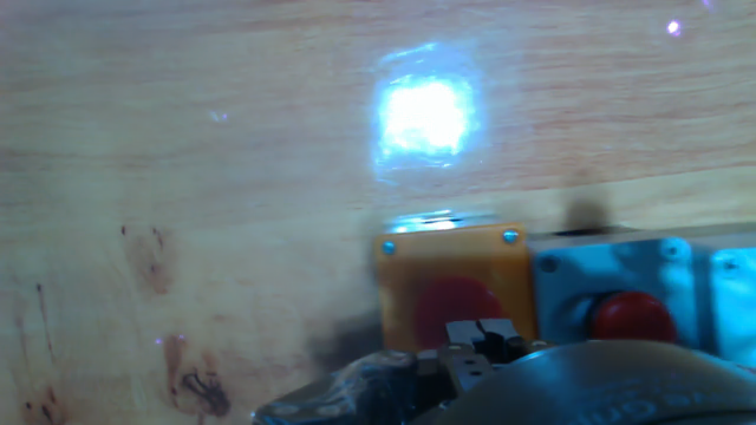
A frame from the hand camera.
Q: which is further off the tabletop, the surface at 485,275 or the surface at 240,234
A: the surface at 485,275
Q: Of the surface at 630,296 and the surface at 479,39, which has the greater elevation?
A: the surface at 630,296
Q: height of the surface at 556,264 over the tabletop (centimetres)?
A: 7.0 cm
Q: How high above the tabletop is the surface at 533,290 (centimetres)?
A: 6.6 cm
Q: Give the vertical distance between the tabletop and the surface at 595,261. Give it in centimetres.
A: 7.0 cm
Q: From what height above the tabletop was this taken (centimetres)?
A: 32.0 cm
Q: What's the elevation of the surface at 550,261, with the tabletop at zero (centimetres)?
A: 7.0 cm
